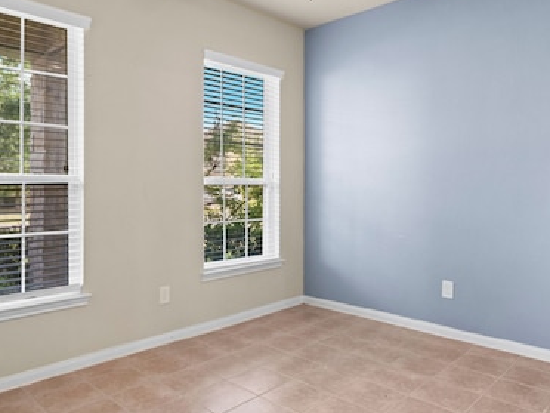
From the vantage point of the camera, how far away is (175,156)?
11.2ft

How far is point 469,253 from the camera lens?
3420mm

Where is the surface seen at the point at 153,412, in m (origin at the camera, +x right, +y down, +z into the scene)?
(-0.63, 1.05, 2.41)

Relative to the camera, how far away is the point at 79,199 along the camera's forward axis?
2.93 meters

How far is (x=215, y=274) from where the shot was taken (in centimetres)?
373

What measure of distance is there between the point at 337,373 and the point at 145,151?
6.46 ft

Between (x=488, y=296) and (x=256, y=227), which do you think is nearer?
(x=488, y=296)

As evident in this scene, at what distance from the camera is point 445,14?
345cm

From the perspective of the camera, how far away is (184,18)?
11.1ft

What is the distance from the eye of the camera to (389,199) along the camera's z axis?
388 cm

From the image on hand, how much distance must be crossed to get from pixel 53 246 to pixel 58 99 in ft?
3.01

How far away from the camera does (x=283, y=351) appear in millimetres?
3260

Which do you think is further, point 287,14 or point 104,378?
point 287,14

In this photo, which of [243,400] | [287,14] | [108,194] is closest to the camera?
[243,400]

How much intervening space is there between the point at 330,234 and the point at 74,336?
2.35m

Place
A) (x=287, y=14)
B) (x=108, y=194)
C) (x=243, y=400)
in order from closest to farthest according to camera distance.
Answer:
(x=243, y=400)
(x=108, y=194)
(x=287, y=14)

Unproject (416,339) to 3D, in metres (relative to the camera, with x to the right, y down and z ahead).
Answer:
(1.08, 1.01, 3.51)

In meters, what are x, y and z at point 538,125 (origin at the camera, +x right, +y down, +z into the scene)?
(1.80, -0.56, 3.04)

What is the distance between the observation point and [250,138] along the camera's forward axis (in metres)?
4.09

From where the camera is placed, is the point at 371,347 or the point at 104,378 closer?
the point at 104,378

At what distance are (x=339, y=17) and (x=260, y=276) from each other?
248 cm

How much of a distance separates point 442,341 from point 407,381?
84cm

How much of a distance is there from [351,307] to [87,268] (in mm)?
2317
